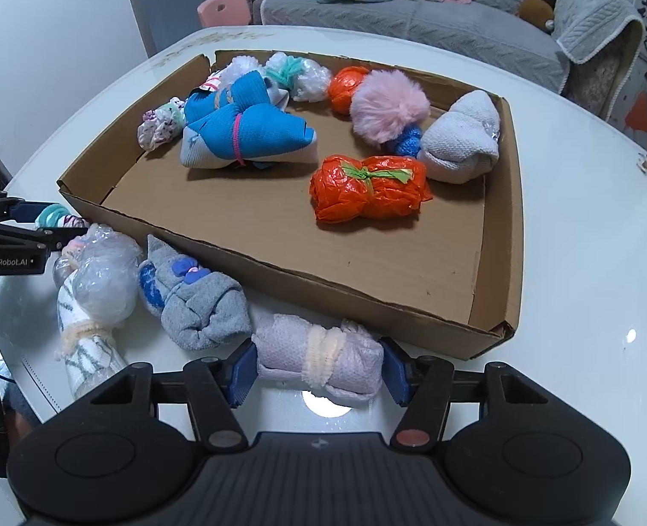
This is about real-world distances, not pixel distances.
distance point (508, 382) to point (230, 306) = 11.0 centimetres
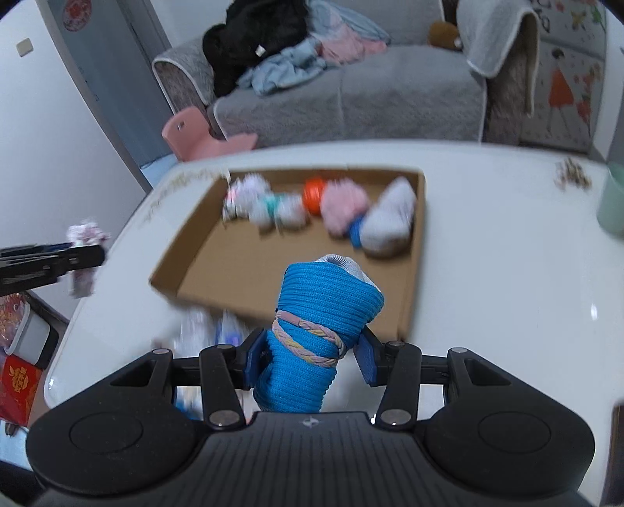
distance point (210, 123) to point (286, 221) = 98.6 centimetres
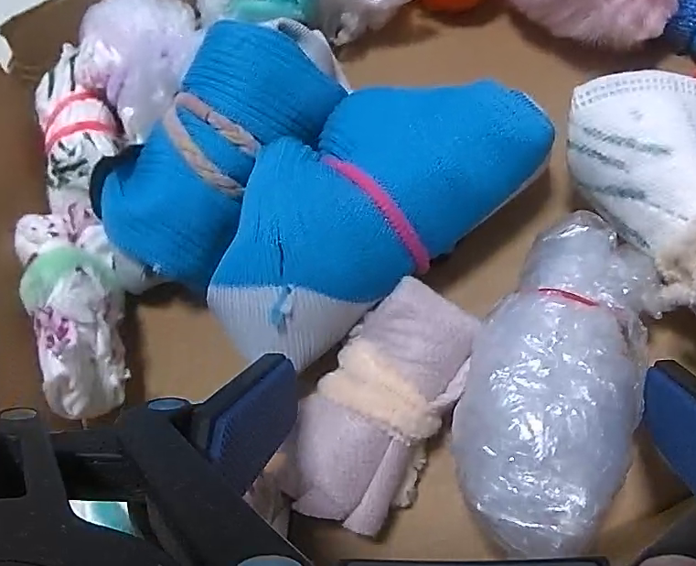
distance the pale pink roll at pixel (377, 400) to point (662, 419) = 6.9 centimetres
